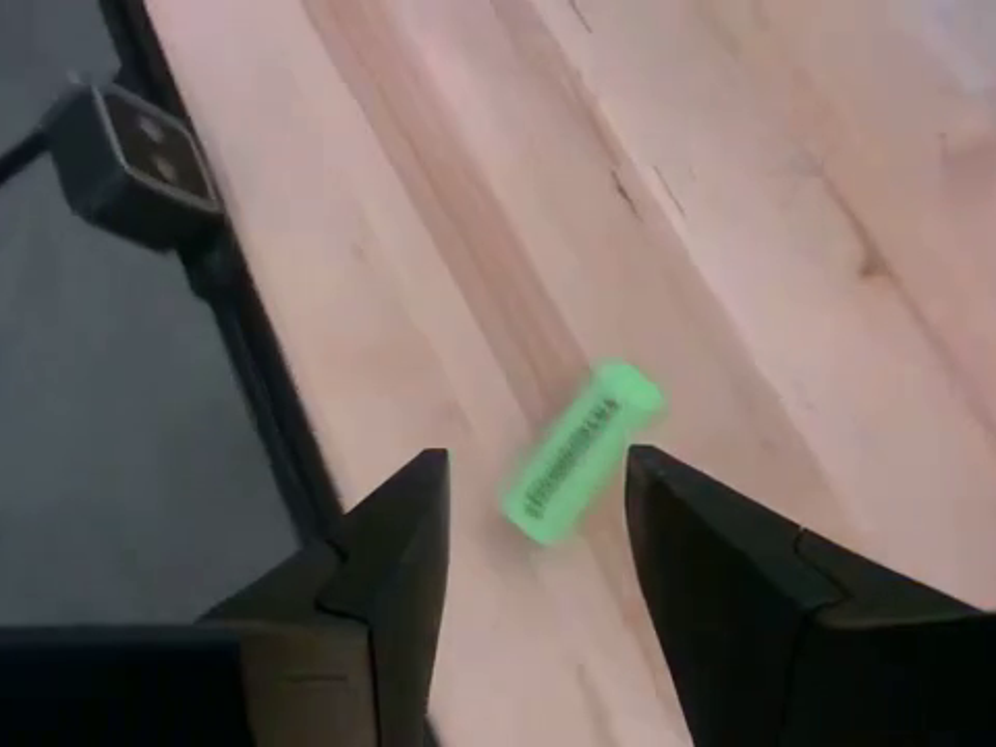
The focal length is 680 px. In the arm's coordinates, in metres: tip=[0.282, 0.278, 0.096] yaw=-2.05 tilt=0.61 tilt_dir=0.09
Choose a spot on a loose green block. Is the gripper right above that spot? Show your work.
Loose green block: at (577, 451)
Going straight down, the gripper lands at: (641, 476)
Error right in the image ~ -0.017 m
Error up in the image ~ 0.007 m
Image right, in the arm's axes = (cos(yaw), sin(yaw)) = (cos(-2.05), sin(-2.05)) = (-0.461, -0.887)
Image up, in the arm's axes = (-sin(yaw), cos(yaw)) = (0.887, -0.461)
Move = error right * image right + error up * image up = -0.017 * (-0.461, -0.887) + 0.007 * (0.887, -0.461) = (0.014, 0.012) m
Goal = tip + move = (0.282, 0.278) + (0.014, 0.012) = (0.296, 0.290) m
Length of the move = sqrt(0.014**2 + 0.012**2) = 0.018 m
Lined up (within 0.02 m)? 0.018 < 0.02, so yes
